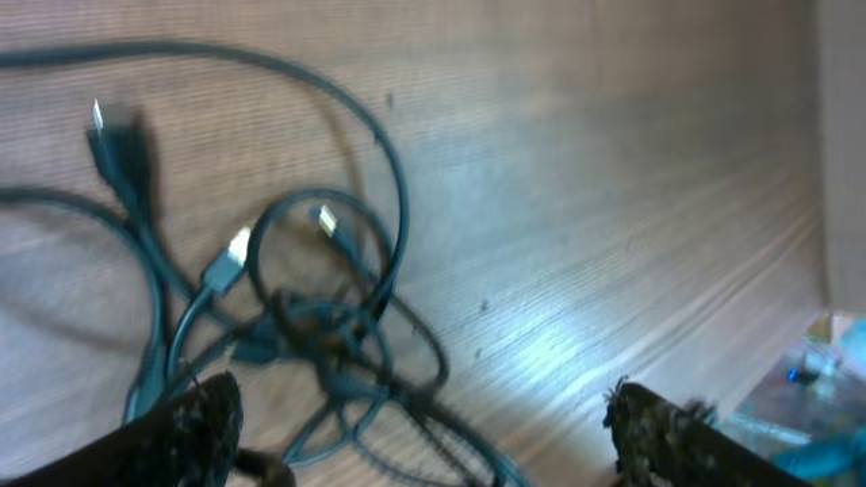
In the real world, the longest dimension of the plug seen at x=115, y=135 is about 0.052m.
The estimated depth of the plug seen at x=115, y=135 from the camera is 0.190m.
